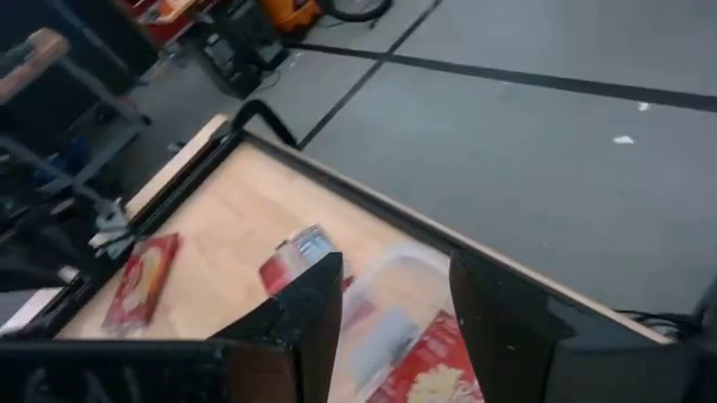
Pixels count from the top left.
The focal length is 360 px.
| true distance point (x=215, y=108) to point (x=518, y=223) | 2503 mm |
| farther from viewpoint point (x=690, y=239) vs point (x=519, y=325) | point (x=690, y=239) |
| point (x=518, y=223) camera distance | 1266 mm |
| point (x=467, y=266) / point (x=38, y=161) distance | 2944 mm |
